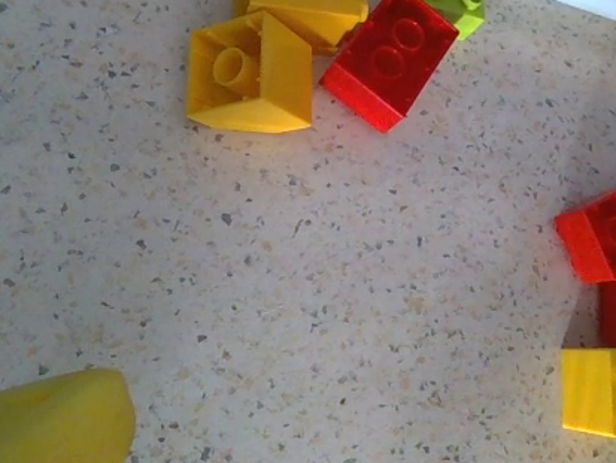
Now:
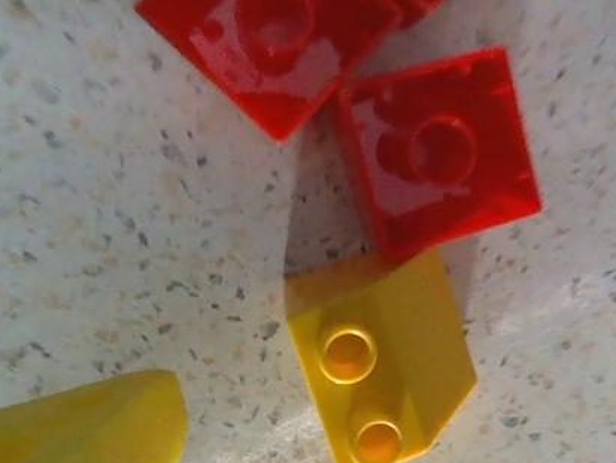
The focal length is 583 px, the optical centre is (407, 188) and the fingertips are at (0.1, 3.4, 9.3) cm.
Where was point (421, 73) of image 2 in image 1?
out of view
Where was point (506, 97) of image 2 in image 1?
out of view
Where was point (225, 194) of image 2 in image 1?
[549, 297]
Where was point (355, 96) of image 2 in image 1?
out of view
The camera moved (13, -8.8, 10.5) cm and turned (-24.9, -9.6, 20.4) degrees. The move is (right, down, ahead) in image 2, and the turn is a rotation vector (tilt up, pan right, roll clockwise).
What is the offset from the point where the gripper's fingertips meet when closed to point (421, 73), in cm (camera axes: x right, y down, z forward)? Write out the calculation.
Match in image 1: out of view, so can't triangulate
Depth ≈ 10.3 cm
Right of the camera = (x - centre x) · depth / focal length = (421 - 407) · 10.3 / 583 = 0.2 cm
Down from the camera = (y - centre y) · depth / focal length = (73 - 188) · 10.3 / 583 = -2.0 cm
Offset = (right, down, depth) - fingertips = (0.2, -2.0, 10.3) - (0.1, 3.4, 9.3) = (0.1, -5.4, 1.0) cm
Would the fingertips close on that exact spot? no
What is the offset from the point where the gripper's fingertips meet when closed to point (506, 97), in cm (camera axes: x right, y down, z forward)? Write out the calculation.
Match in image 1: out of view, so can't triangulate
Depth ≈ 10.7 cm
Right of the camera = (x - centre x) · depth / focal length = (506 - 407) · 10.7 / 583 = 1.8 cm
Down from the camera = (y - centre y) · depth / focal length = (97 - 188) · 10.7 / 583 = -1.7 cm
Offset = (right, down, depth) - fingertips = (1.8, -1.7, 10.7) - (0.1, 3.4, 9.3) = (1.7, -5.1, 1.4) cm
Would the fingertips close on that exact spot? no
